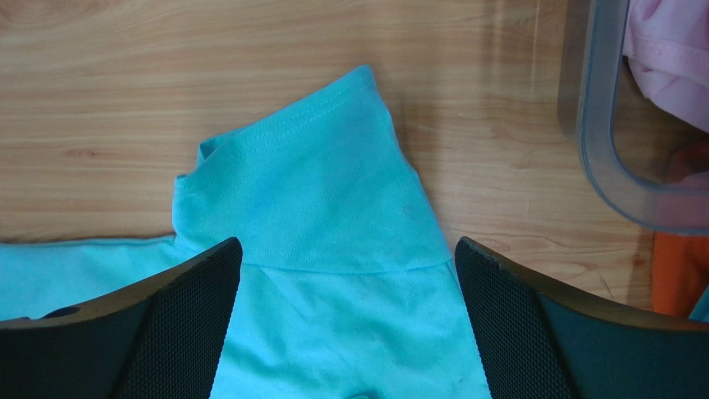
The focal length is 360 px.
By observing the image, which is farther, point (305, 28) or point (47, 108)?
point (47, 108)

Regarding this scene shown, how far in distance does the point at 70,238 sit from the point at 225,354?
0.142m

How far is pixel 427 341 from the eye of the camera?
0.255 metres

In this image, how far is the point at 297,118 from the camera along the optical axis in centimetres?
22.5

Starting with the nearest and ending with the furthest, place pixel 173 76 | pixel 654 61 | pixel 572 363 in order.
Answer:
pixel 572 363 < pixel 654 61 < pixel 173 76

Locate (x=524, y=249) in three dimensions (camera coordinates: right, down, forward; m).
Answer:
(0.110, 0.032, 0.235)

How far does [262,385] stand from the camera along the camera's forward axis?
0.903 ft

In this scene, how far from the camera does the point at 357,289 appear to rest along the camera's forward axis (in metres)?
0.250

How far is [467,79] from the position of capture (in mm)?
214

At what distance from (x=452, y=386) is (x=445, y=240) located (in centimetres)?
11.3

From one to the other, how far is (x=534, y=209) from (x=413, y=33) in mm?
131

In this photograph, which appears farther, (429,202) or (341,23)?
(429,202)

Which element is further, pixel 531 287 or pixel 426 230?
pixel 426 230

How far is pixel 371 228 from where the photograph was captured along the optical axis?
9.39 inches

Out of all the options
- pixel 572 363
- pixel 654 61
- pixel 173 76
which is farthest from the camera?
pixel 173 76

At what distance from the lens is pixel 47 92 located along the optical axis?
23.6cm

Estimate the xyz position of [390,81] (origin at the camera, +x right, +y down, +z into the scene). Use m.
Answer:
(0.022, -0.071, 0.219)

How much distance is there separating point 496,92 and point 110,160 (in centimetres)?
25.6

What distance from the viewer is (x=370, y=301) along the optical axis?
251 millimetres

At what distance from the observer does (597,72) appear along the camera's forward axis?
5.08 inches

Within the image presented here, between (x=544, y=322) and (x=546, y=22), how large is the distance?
0.190 m

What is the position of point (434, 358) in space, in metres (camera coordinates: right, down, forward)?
(0.057, 0.113, 0.258)

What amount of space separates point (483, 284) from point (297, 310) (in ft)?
0.562
